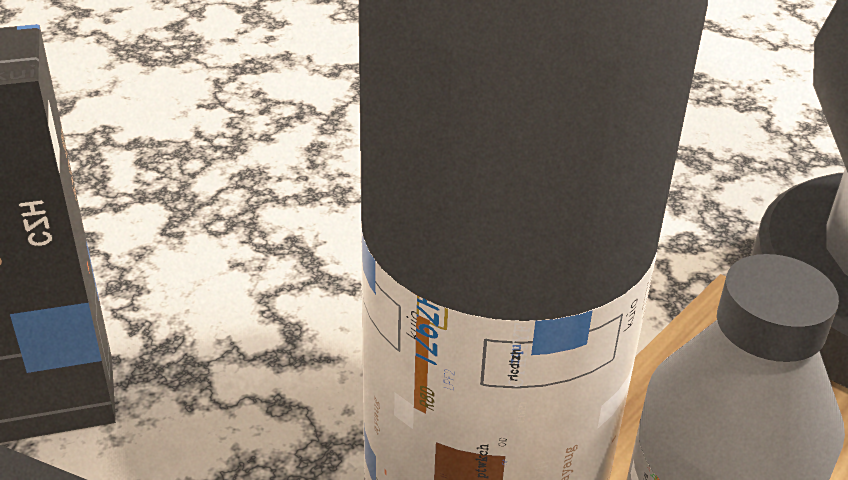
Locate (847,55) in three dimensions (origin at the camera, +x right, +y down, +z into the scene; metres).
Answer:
(0.185, -0.080, 0.468)

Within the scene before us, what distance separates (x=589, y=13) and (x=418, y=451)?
15.4 centimetres

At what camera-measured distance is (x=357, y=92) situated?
67.6 centimetres

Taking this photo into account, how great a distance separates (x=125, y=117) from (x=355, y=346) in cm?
24.3

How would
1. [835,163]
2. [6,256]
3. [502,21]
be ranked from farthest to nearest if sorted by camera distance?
[835,163] > [6,256] > [502,21]

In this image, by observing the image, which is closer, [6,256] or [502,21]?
[502,21]

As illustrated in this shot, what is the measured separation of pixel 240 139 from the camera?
0.631 meters

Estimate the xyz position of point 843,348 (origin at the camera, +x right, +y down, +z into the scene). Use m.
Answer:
(0.184, 0.048, 0.470)

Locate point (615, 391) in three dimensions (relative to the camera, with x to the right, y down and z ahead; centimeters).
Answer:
(5.8, 4.6, 32.5)

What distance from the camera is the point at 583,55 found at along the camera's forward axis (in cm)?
23.8

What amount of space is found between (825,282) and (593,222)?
7.5 cm

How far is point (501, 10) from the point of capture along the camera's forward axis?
23.6 centimetres

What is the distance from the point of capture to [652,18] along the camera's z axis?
24.3 centimetres

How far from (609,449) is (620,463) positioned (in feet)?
0.343

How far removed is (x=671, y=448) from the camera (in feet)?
1.020

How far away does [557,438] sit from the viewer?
0.319m

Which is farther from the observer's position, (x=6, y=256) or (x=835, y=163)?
(x=835, y=163)

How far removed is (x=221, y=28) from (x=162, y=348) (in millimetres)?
313

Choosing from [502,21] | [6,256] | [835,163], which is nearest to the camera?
[502,21]

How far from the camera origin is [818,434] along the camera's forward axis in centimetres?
30.2

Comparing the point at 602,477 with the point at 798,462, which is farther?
the point at 602,477

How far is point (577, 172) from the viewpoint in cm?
25.7

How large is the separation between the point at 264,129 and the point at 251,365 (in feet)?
0.646
